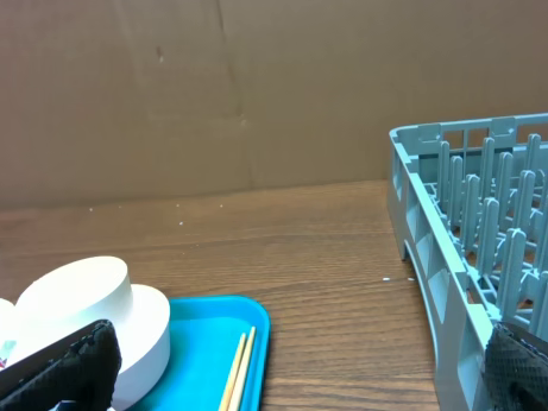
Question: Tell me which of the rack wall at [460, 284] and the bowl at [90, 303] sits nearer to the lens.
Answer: Depth-wise, of the rack wall at [460, 284] and the bowl at [90, 303], the nearer is the rack wall.

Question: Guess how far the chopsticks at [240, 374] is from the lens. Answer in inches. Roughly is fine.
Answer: The distance between the lens and the chopsticks at [240, 374] is 12 inches.

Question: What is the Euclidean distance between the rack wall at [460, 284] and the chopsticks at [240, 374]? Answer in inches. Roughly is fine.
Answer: The distance separating the rack wall at [460, 284] and the chopsticks at [240, 374] is roughly 7 inches.

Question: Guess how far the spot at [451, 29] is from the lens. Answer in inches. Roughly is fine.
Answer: From where the picture was taken, the spot at [451, 29] is about 20 inches away.

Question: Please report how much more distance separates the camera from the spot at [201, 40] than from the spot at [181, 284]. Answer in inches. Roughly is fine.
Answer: The depth of the spot at [201, 40] minus the depth of the spot at [181, 284] comes out to 4 inches.

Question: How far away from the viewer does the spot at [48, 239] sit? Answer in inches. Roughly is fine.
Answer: Seen from the camera, the spot at [48, 239] lies at a depth of 24 inches.

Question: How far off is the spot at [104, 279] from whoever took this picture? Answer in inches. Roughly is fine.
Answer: The spot at [104, 279] appears at a camera distance of 12 inches.

